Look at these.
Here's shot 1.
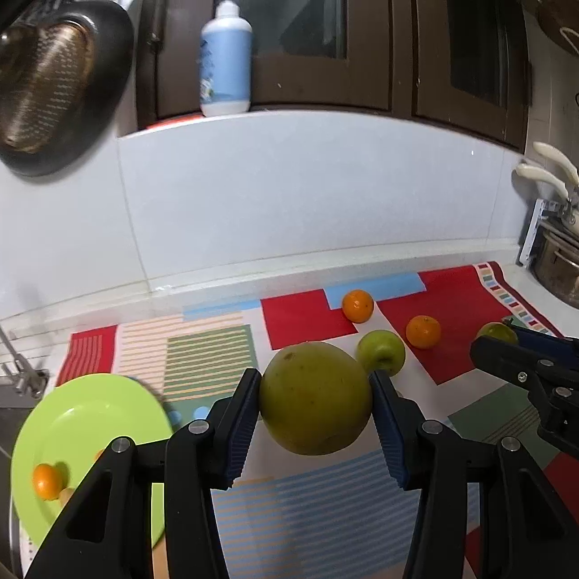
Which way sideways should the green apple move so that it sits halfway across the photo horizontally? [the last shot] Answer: left
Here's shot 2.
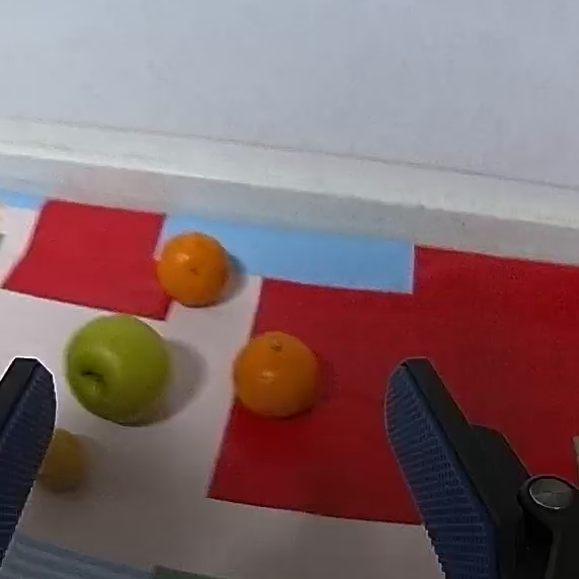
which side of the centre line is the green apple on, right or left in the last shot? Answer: left
